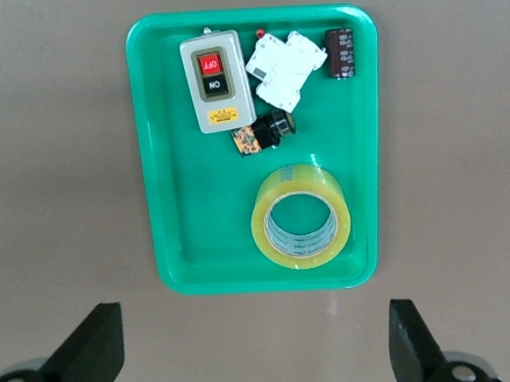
Prompt: Compared to the green tray located at [206, 250], is the tape more to the left or to the right in this photo?
Response: right

Prompt: If the gripper moves 20 centimetres forward, will its fingertips overshoot the green tray located at [206, 250]?
Response: no

